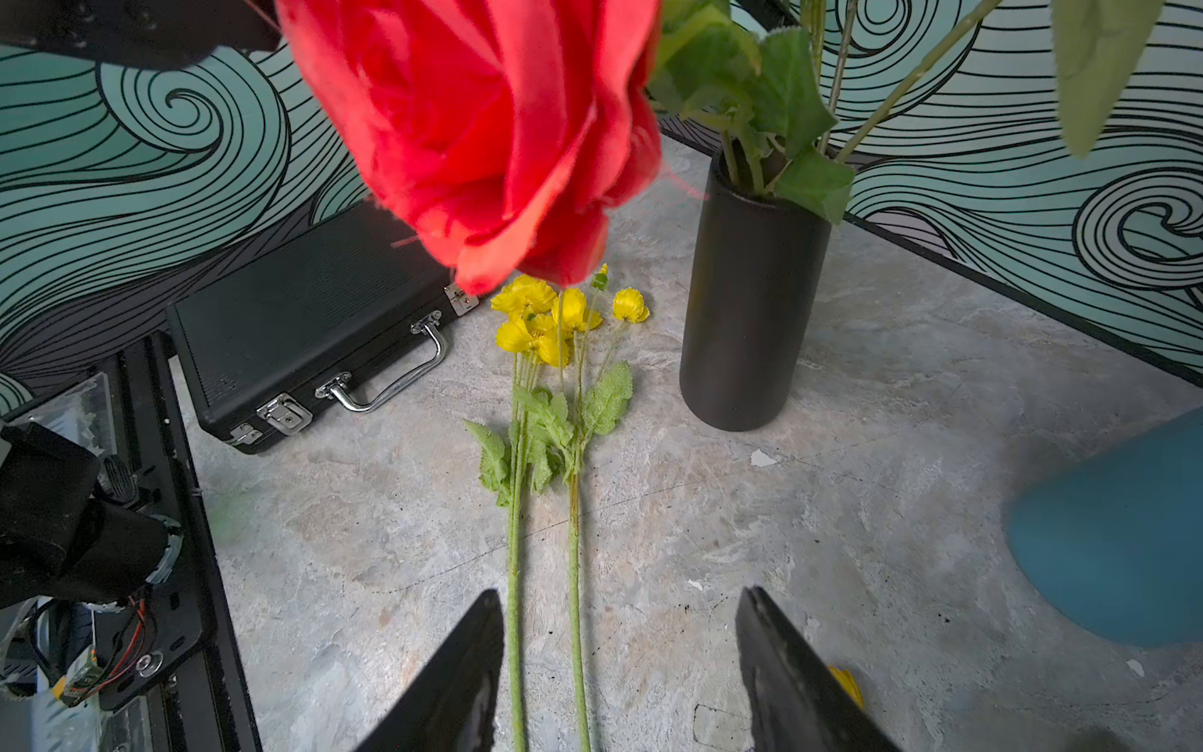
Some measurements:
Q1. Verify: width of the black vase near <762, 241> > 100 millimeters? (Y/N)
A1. N

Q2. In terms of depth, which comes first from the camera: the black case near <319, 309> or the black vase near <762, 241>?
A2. The black vase

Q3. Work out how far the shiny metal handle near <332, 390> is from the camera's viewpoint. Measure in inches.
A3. 16.3 inches

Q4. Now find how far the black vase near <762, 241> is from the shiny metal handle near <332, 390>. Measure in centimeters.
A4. 41.0 centimeters

